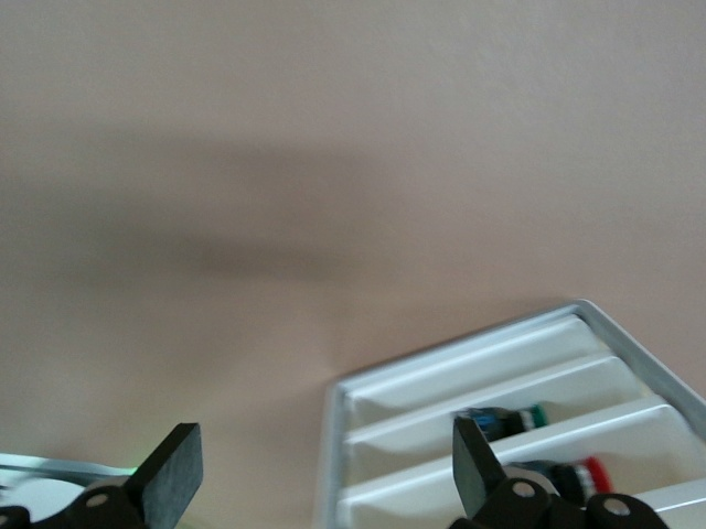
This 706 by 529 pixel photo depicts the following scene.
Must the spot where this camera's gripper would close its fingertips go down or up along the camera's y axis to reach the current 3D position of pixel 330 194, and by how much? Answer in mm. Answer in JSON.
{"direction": "up", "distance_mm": 131}

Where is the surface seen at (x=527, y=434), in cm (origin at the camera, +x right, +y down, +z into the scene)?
(12.6, 12.2, 31.2)

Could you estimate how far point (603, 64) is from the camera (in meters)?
0.348

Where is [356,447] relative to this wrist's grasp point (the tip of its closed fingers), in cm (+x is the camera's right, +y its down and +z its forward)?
(1.1, 10.1, 22.5)

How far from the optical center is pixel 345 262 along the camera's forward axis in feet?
1.387

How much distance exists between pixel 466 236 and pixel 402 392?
17.3 cm

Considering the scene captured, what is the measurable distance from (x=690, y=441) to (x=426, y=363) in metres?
0.223

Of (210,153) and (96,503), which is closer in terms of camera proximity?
(96,503)

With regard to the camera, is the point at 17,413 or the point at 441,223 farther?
the point at 17,413

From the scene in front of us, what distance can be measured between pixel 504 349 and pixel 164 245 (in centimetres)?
35.4

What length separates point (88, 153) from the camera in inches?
15.15

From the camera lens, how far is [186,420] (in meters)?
0.507

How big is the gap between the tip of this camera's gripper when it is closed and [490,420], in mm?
244

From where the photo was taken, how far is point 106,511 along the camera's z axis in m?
0.099

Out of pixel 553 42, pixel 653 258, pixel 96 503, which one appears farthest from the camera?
pixel 653 258

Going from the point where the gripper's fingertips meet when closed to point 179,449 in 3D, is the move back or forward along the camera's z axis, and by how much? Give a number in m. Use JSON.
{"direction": "back", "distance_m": 0.032}

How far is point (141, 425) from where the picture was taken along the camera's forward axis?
51.2 centimetres

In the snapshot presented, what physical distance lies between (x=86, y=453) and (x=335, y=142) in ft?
1.623

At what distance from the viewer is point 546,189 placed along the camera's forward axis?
39.0 cm

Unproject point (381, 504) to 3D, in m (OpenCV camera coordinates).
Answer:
(0.019, 0.183, 0.330)

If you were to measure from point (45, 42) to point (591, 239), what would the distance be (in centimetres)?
51.0

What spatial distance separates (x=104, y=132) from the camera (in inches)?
14.86

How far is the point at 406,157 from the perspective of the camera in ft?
1.250

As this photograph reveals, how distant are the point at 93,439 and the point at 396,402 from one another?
1.249 ft

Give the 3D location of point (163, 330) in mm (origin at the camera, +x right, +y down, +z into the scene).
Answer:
(-207, 65, 458)

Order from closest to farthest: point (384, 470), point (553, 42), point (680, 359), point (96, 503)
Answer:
point (96, 503) < point (553, 42) < point (384, 470) < point (680, 359)

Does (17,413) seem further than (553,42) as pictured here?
Yes
